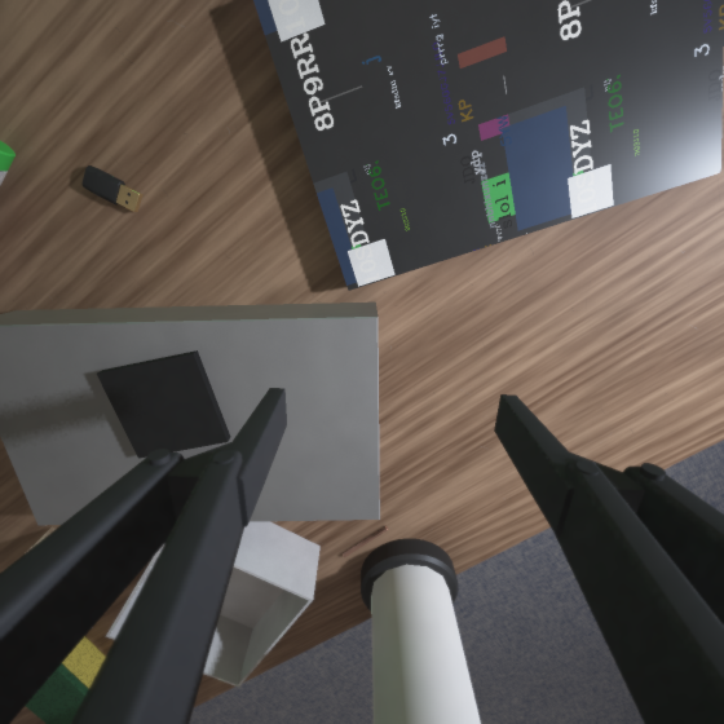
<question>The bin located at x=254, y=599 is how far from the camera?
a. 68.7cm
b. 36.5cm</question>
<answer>b</answer>
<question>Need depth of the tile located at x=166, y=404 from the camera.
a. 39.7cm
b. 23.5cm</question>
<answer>b</answer>
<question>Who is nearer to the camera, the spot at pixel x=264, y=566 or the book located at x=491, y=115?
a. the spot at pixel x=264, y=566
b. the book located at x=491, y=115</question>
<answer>b</answer>
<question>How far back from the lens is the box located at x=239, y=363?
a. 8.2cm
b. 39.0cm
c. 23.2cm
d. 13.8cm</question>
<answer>c</answer>
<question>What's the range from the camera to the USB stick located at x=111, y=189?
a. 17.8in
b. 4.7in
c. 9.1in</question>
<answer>c</answer>
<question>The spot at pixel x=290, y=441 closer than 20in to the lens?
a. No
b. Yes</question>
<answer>b</answer>
